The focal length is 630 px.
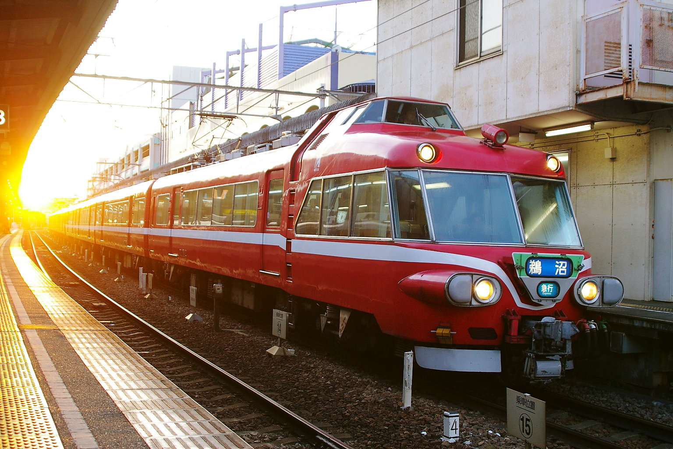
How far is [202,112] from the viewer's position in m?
15.9

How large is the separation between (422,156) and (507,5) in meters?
6.17

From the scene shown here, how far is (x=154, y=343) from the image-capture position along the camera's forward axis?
9.65 m

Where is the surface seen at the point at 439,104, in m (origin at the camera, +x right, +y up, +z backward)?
(1.40, 1.63, -8.57)

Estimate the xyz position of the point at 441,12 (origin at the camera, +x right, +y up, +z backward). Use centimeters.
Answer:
(214, 430, -1284)

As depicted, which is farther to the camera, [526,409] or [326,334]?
[326,334]

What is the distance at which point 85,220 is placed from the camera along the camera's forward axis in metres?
30.2

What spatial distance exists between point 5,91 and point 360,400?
438 inches

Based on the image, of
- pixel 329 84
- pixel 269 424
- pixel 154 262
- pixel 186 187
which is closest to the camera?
pixel 269 424

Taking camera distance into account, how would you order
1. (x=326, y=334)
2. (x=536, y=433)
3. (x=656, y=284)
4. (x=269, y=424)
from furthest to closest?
(x=656, y=284) → (x=326, y=334) → (x=269, y=424) → (x=536, y=433)

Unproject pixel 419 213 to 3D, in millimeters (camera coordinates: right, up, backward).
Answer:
(828, 111, -6266)

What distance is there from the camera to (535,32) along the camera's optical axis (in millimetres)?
10539

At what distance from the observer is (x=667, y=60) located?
9.23 metres

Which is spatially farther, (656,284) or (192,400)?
(656,284)

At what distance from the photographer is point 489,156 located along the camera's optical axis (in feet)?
22.0

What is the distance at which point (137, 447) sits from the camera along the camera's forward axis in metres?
4.67

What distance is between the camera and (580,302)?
6391mm

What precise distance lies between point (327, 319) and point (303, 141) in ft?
8.28

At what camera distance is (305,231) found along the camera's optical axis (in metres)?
8.08

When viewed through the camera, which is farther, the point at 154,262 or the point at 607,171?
the point at 154,262

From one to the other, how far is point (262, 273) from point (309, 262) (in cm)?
169

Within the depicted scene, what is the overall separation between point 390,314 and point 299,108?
922 inches

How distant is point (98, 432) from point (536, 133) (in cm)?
919
